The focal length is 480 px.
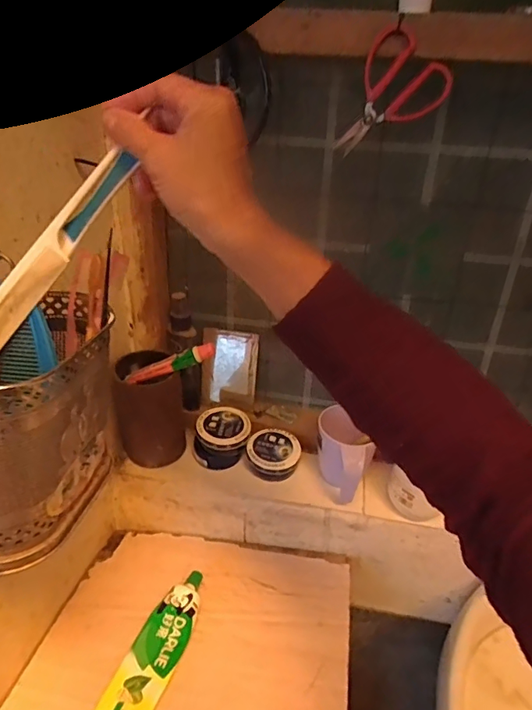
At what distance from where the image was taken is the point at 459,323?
2.034 feet

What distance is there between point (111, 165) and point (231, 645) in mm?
500

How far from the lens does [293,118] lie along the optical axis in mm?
538

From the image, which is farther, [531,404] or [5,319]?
[531,404]

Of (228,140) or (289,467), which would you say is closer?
(228,140)

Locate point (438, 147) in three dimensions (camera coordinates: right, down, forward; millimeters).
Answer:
(190, -228, 526)

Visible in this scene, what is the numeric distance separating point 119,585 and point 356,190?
0.566 metres

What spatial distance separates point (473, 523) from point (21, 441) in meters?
0.287

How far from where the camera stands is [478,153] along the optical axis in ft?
1.748

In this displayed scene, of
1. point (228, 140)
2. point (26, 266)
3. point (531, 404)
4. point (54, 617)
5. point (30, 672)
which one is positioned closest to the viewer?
point (228, 140)

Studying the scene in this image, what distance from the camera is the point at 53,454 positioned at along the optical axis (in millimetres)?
338

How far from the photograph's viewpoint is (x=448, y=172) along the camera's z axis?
0.535 m

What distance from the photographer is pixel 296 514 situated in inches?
24.42

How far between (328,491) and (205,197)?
460 mm

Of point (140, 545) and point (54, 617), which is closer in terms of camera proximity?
point (54, 617)

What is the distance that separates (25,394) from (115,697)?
36.1 centimetres

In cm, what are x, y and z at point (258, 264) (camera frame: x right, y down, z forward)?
(-0.4, -5.3, 28.0)

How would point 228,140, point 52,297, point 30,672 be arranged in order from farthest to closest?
point 30,672 → point 52,297 → point 228,140

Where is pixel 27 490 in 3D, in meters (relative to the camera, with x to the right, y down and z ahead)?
(-0.167, 0.095, 0.334)

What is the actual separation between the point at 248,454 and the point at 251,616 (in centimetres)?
19.1

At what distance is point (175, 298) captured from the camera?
626 mm

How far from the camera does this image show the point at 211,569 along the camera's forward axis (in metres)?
0.618

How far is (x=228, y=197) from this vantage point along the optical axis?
269mm
